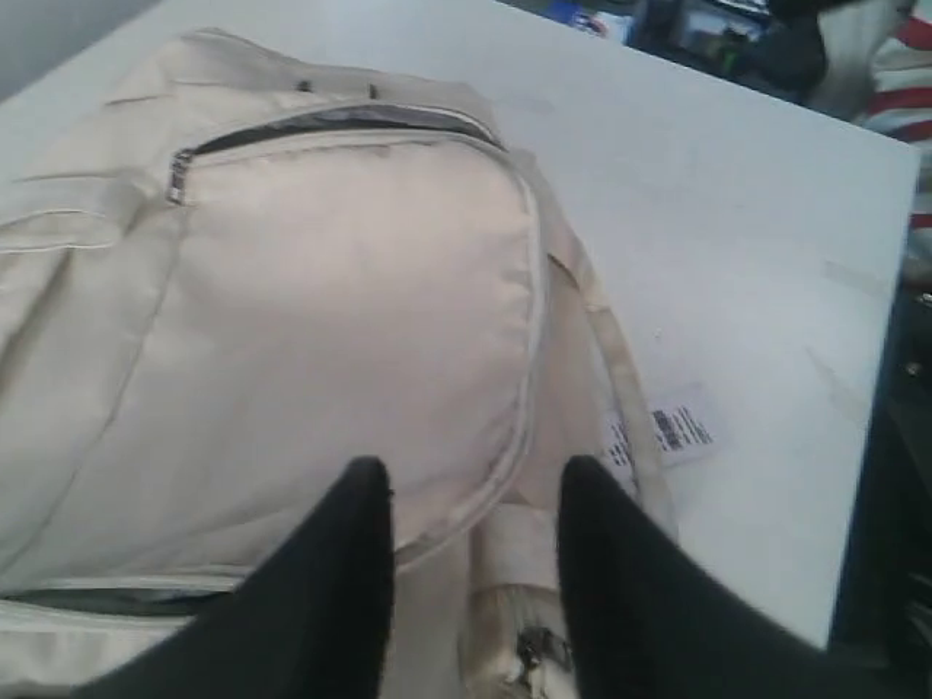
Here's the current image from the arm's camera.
### so is the label at (x=688, y=423) left of the tool tip or what
no

### What is the distance that the fingertips are from the bag at (x=283, y=268)?
0.312 metres

### Does the TCP fall short of the label at (x=688, y=423) after 0.8 metres along its heading?
no

